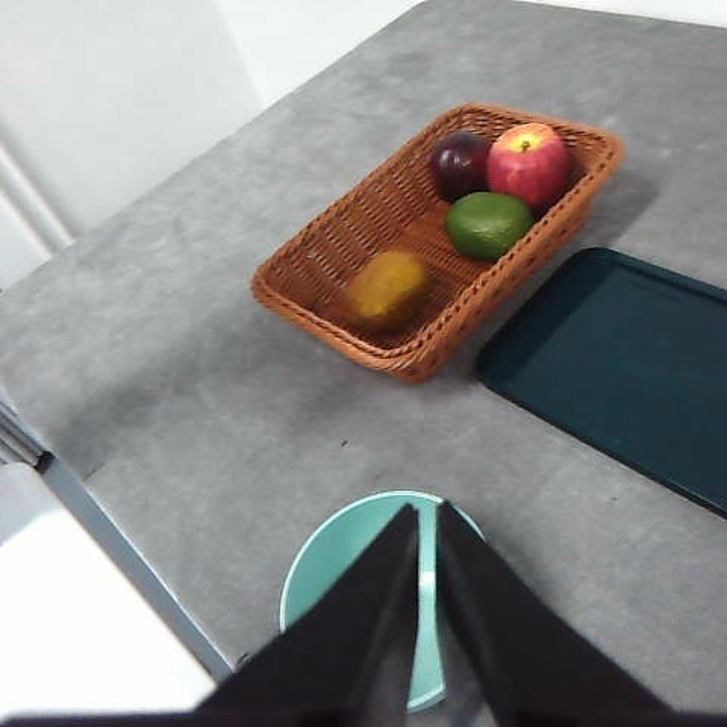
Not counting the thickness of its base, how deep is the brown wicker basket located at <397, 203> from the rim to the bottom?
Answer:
around 5.3 cm
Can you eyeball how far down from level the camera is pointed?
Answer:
around 46°
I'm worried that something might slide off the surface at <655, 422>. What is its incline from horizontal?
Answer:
around 1°
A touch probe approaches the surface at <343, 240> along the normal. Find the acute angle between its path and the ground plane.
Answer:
around 17°
